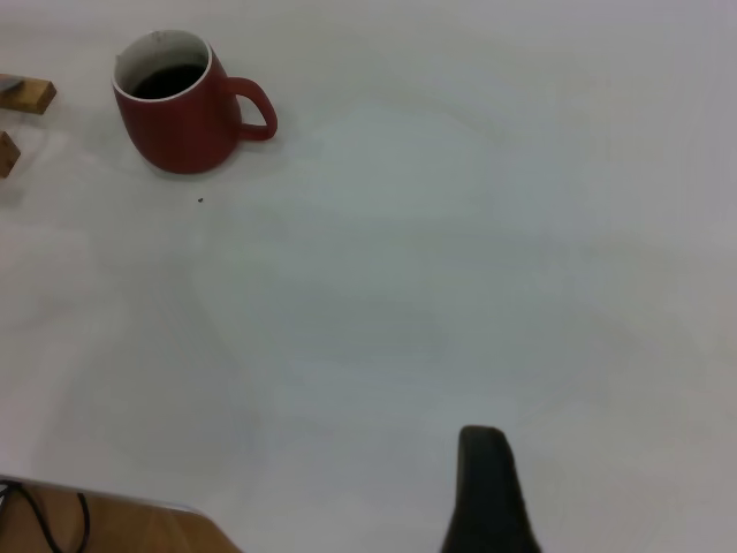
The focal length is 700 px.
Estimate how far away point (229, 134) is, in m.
0.595
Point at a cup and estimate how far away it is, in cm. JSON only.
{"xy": [179, 114], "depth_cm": 53.8}
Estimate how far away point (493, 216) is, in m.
0.575
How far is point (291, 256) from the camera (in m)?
0.562
